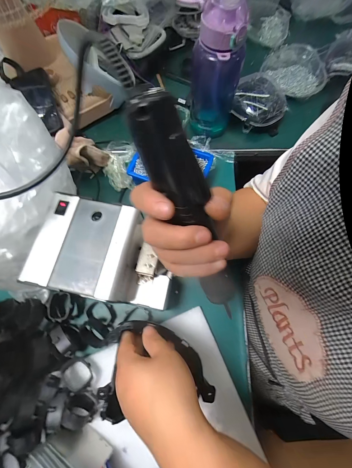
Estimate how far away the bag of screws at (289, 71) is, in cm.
52.6
